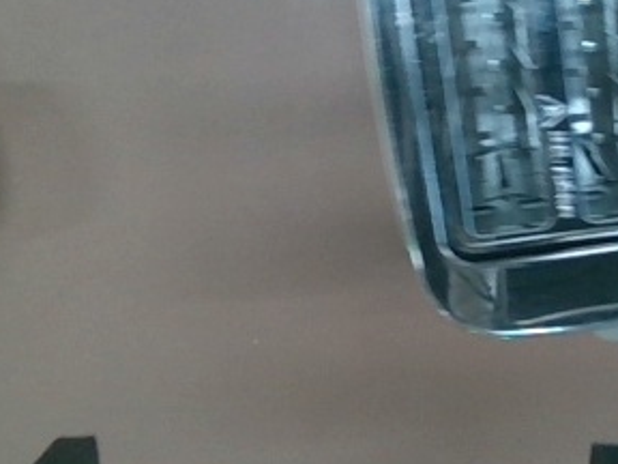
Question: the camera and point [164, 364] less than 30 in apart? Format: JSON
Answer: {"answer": true}

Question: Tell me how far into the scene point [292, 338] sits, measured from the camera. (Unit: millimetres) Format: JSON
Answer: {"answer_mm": 612}

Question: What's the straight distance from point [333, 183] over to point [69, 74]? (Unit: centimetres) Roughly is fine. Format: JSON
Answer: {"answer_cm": 19}

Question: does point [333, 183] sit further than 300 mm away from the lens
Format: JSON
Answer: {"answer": true}

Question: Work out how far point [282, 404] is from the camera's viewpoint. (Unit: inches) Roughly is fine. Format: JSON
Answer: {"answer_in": 25}

